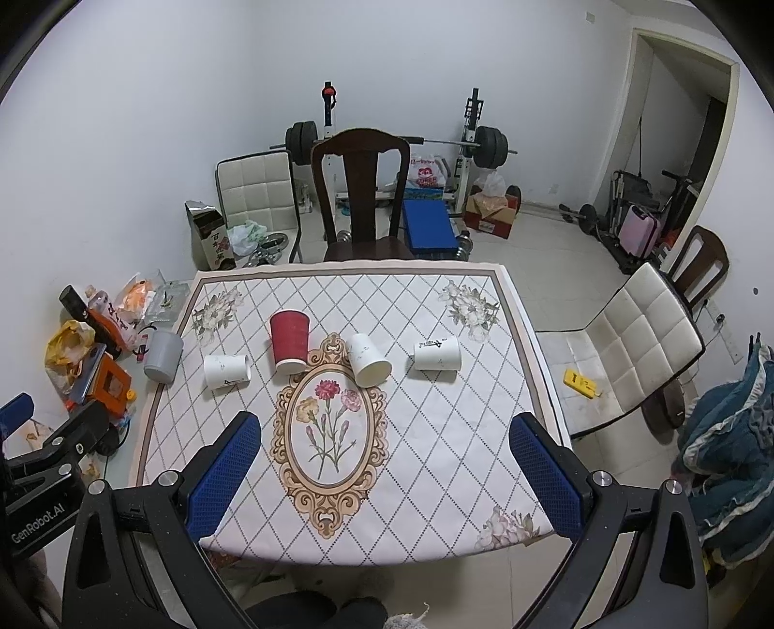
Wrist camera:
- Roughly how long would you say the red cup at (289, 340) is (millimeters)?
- 134 millimeters
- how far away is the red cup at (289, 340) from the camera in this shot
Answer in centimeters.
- 57.1 centimeters
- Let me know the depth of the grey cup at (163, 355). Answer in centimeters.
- 53.8 centimeters
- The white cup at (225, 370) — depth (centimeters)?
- 53.6 centimeters
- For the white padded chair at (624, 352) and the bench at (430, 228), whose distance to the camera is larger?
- the bench
